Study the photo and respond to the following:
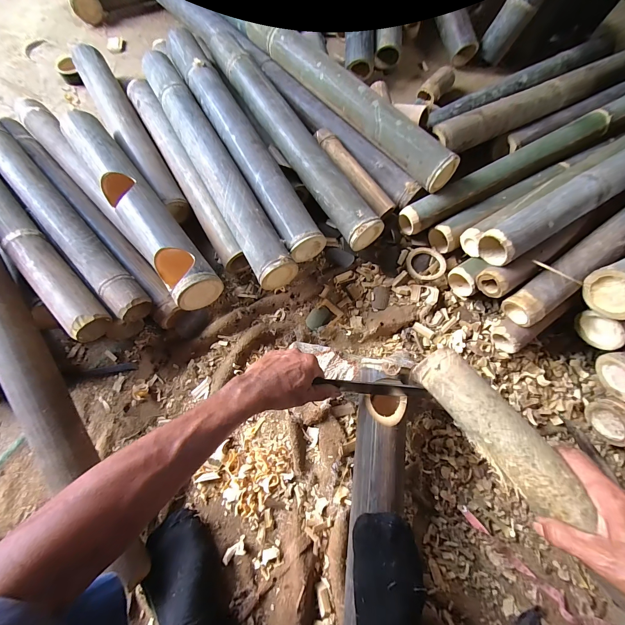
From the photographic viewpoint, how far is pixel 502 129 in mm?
655

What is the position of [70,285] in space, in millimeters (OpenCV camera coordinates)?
(-409, -46, 497)

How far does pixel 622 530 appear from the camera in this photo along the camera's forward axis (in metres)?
0.27

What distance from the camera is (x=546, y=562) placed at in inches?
18.82

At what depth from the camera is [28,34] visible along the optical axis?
2.787ft

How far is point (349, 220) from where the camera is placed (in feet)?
1.79

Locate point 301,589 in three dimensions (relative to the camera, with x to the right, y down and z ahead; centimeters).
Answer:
(-1.8, 43.1, 45.6)

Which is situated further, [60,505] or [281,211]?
[281,211]

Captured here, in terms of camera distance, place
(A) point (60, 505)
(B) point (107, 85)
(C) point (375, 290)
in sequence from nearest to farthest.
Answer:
(A) point (60, 505)
(C) point (375, 290)
(B) point (107, 85)

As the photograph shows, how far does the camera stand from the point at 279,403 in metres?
0.38

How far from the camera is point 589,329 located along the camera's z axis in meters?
0.53

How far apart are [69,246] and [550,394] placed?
92.6 centimetres

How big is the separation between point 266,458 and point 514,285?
52.6 centimetres

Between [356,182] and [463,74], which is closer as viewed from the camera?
[356,182]

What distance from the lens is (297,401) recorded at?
40.6 centimetres

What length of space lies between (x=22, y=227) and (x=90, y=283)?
0.541ft

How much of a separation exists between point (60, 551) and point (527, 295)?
0.65 metres

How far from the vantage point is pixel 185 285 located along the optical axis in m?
0.46

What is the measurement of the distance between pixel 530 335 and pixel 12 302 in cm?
89.0

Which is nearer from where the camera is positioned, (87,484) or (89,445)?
(87,484)

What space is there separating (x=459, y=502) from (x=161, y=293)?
64.6cm

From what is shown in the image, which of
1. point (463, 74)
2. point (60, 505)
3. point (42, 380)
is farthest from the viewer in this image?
point (463, 74)

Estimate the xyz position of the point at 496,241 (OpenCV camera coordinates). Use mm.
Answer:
(310, -120, 496)
